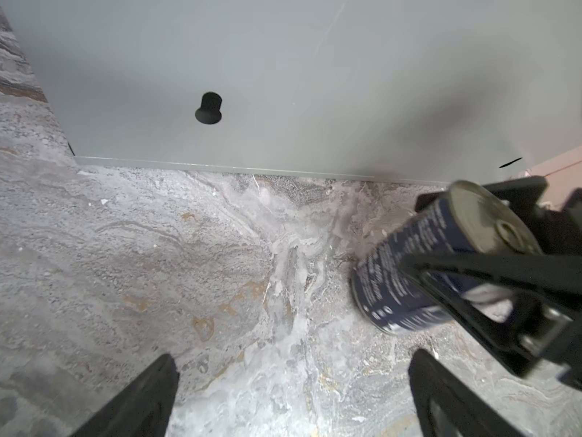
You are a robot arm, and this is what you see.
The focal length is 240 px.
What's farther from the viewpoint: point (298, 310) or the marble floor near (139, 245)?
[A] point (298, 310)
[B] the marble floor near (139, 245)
[A]
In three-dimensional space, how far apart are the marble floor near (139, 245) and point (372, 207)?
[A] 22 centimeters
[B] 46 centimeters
[A]
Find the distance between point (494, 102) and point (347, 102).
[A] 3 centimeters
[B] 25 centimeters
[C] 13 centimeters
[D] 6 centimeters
[C]
